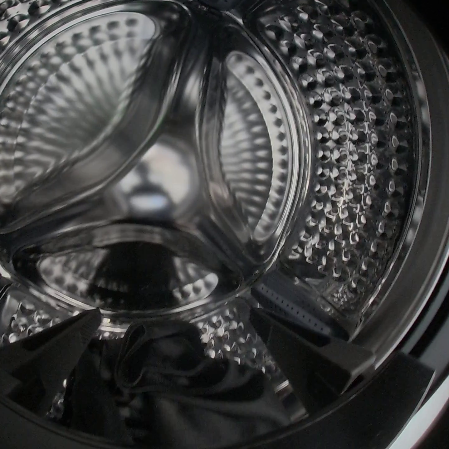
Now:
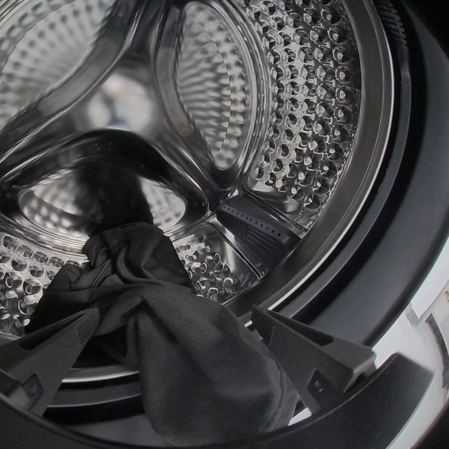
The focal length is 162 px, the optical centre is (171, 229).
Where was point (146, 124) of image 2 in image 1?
[184, 199]
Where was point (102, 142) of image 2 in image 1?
[134, 221]
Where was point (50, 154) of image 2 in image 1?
[76, 230]
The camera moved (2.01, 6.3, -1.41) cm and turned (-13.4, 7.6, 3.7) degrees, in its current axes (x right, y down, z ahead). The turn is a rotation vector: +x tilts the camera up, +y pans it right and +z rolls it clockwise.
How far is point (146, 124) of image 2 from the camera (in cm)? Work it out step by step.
In image 1: (184, 199)
Lens distortion: too large to triangulate
Depth ≈ 18.3 cm
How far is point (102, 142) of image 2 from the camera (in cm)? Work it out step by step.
In image 1: (134, 221)
Lens distortion: too large to triangulate
Depth ≈ 17.9 cm
